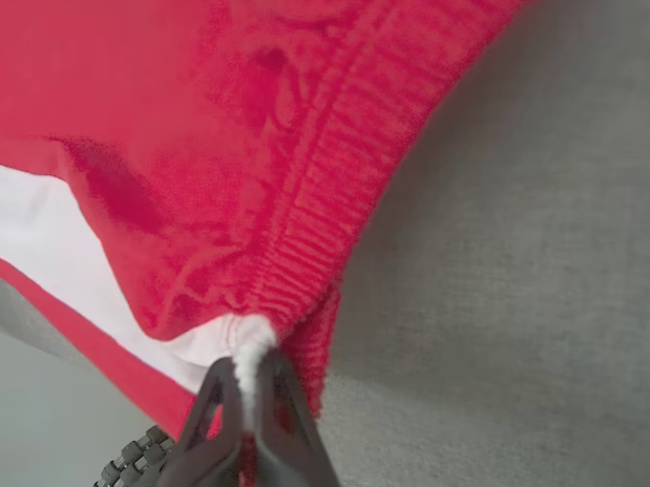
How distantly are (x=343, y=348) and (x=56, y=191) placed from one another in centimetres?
11.5

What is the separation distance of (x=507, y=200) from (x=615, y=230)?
0.060ft

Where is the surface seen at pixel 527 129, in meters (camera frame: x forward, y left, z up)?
(0.104, -0.037, 0.021)

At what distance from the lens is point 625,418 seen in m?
0.098

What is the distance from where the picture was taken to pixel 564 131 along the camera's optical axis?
0.100 meters

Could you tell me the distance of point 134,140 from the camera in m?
0.163

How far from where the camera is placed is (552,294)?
10.2 cm

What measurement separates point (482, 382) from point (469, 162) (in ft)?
0.147

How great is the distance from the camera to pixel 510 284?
0.106m

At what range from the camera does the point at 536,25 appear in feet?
0.337

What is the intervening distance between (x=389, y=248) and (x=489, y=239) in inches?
0.85

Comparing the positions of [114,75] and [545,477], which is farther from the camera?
[114,75]

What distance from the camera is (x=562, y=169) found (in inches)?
3.96

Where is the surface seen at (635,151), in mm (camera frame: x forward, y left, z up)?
(94, -50, 15)

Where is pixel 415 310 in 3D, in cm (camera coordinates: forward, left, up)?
(11.8, -1.9, -1.5)

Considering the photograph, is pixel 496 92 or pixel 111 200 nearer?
pixel 496 92

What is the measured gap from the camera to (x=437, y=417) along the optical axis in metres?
0.117

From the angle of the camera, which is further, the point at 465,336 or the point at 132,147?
the point at 132,147

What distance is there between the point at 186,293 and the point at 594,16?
0.099 metres

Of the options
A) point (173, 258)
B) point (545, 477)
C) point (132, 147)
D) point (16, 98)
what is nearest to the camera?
point (545, 477)

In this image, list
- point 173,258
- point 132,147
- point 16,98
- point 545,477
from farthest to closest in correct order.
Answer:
point 16,98
point 132,147
point 173,258
point 545,477

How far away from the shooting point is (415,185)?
11.7cm
